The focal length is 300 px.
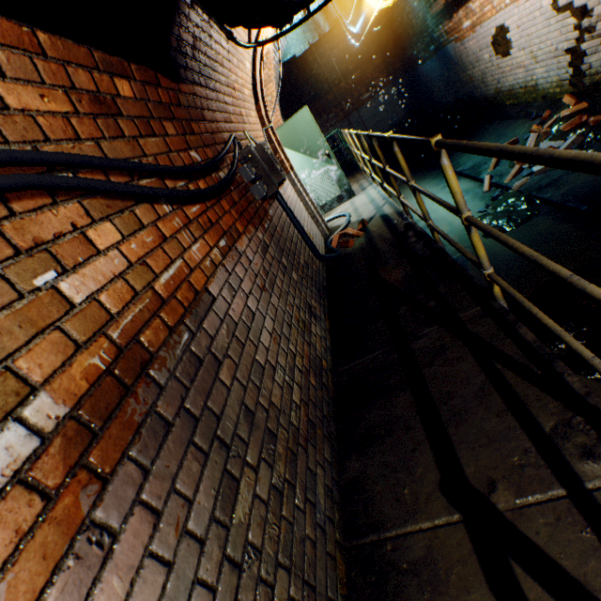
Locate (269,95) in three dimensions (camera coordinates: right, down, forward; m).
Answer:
(-0.66, -4.43, 6.48)

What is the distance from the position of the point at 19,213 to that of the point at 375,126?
45.4 ft

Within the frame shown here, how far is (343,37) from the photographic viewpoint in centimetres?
1090

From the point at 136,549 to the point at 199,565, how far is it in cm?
22

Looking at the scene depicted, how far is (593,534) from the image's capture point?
3.62 ft

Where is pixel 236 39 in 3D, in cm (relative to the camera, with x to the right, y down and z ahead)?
(-52, -212, 244)

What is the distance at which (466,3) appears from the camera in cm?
602

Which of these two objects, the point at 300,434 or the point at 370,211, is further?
the point at 370,211

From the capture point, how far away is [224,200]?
2273 mm

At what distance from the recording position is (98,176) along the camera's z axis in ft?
3.83

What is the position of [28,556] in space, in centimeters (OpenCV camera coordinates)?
(-53, 50, 58)

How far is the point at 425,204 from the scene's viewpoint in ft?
22.5

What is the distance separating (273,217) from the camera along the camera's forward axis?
3.34 m

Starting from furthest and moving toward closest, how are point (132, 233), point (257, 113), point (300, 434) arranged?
point (257, 113) → point (300, 434) → point (132, 233)

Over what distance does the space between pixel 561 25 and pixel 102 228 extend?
683 centimetres

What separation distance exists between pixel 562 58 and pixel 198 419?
23.4 ft

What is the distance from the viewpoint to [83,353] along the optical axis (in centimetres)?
84

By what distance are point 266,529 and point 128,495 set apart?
61 cm

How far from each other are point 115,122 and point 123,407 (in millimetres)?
1274

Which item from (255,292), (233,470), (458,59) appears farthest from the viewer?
(458,59)

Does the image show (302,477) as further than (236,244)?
No

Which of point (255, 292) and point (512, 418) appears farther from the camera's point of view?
point (255, 292)

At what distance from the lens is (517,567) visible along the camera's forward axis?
45.2 inches
